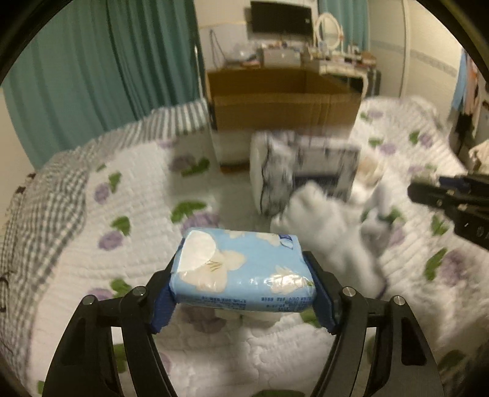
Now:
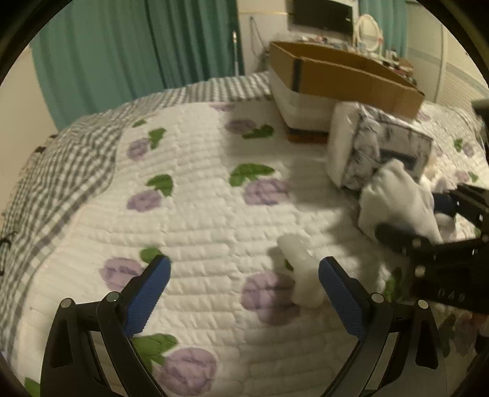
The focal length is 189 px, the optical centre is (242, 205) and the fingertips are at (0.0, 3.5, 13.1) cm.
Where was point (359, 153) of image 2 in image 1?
[270, 184]
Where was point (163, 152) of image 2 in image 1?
[120, 195]
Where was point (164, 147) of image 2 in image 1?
[121, 190]
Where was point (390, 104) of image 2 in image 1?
[319, 118]
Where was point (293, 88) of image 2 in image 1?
[214, 127]
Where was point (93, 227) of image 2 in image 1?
[74, 266]
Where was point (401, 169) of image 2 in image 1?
[309, 195]
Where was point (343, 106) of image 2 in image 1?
[255, 140]
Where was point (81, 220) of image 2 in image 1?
[65, 261]
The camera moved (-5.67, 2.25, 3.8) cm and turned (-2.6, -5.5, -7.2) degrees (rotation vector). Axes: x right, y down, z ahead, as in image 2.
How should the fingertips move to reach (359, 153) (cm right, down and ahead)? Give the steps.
Match in image 1: (270, 184)
Lens distortion: too large to triangulate
Estimated depth: about 14.2 cm
Right of the camera: about 10.5 cm
Down from the camera: about -4.7 cm
From the fingertips = (right, down, depth) - fingertips = (10.5, -4.7, 14.2) - (0.0, 3.5, 13.1) = (10.5, -8.2, 1.1) cm
Between the fingers? no
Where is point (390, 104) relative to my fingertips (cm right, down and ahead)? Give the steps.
Match in image 1: (319, 118)
Lens distortion: too large to triangulate
Estimated depth: about 15.7 cm
Right of the camera: about 18.6 cm
Down from the camera: about -12.8 cm
From the fingertips = (right, down, depth) - fingertips = (18.6, -12.8, 15.7) - (0.0, 3.5, 13.1) = (18.6, -16.3, 2.6) cm
Between the fingers? no
